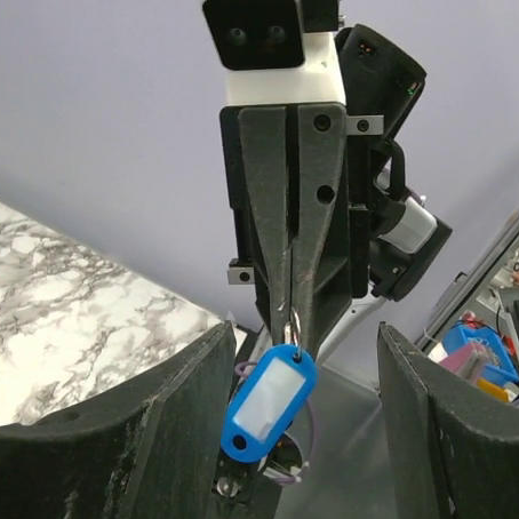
sideways move to the blue tag at 266,402 (inches; count left as positive) = +0.6
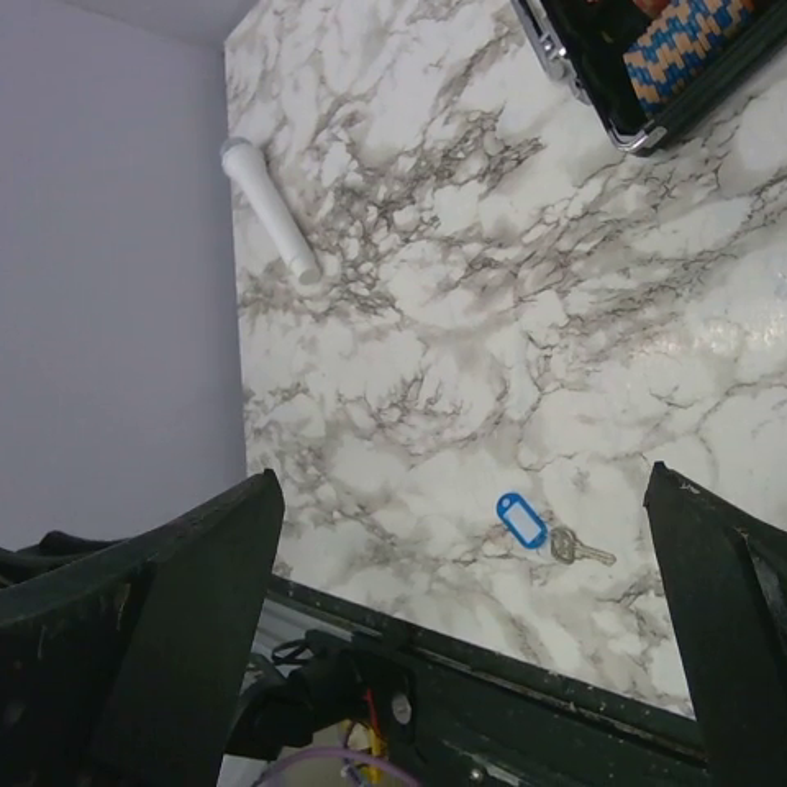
sideways move to the blue tag at 515,512 (inches; use signs: + is left) = -1.1
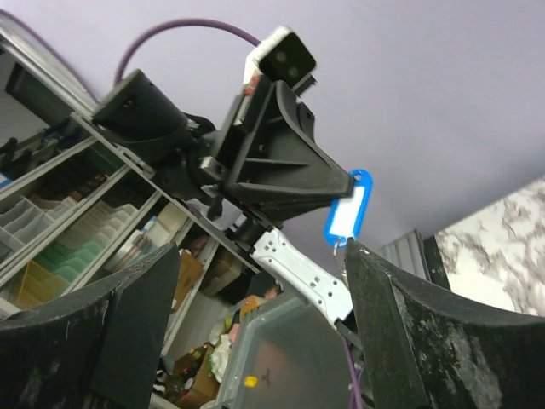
sideways move to the blue tag at 345,219 (inches; count left as positive) = -1.8
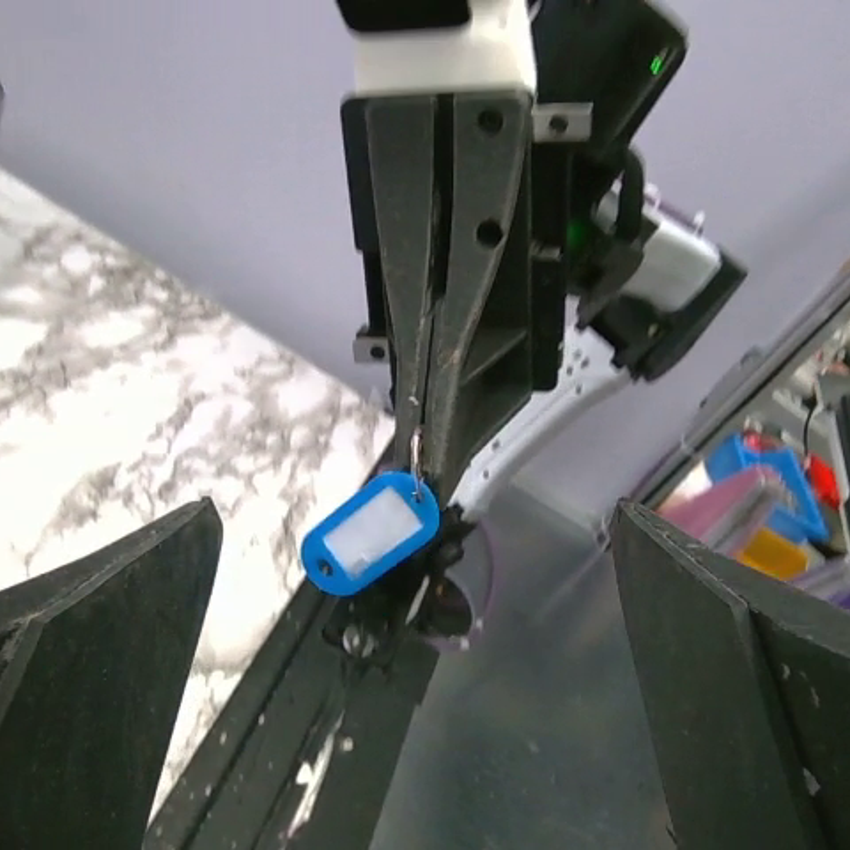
sideways move to the blue tag at 390,521 (inches; positive means left) = +0.3
